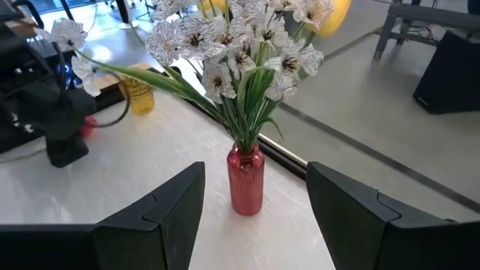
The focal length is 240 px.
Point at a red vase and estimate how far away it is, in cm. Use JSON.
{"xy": [246, 180], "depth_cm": 34.0}
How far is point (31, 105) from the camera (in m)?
0.34
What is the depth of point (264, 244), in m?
0.36
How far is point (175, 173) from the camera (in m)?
0.46
